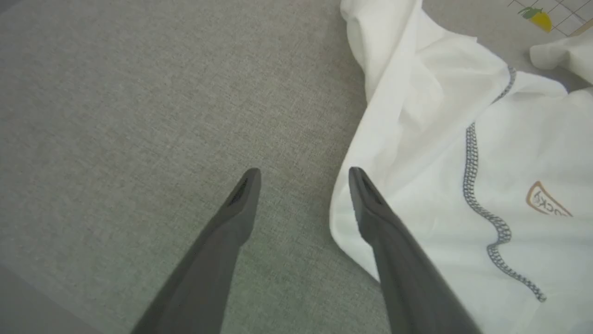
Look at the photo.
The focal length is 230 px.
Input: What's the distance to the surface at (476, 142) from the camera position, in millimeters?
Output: Approximately 151 millimeters.
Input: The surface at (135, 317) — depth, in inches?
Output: Looks like 4.5 inches.
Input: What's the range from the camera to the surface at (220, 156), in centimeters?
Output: I'd estimate 13.9 centimeters.
